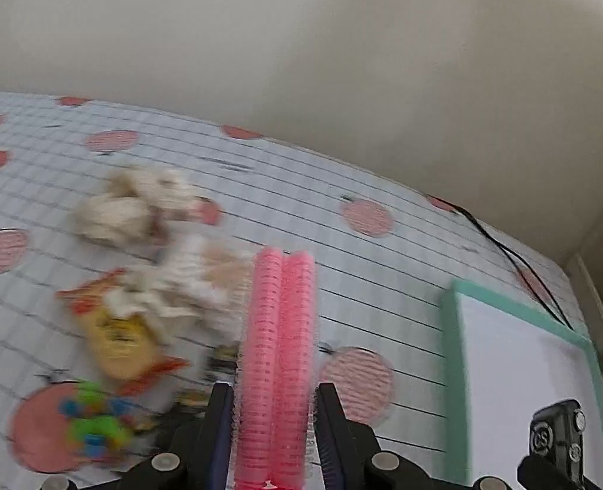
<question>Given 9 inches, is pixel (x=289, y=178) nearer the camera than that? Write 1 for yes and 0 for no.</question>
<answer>0</answer>
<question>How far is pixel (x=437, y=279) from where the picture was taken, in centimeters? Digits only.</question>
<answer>36.1</answer>
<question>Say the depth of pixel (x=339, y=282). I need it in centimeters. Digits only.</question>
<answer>31.4</answer>
